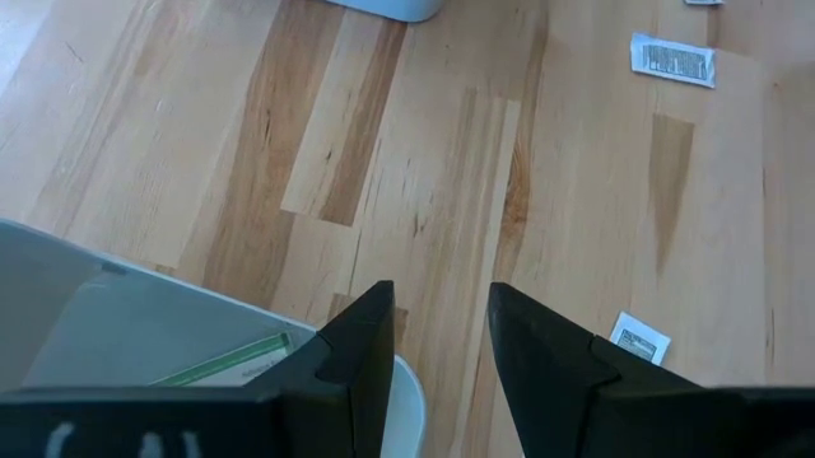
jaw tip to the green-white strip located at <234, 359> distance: 16 centimeters.
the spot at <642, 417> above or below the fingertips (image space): Below.
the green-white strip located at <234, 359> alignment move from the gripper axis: 10 centimeters to the left, 8 centimeters down.
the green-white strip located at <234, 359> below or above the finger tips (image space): Below.
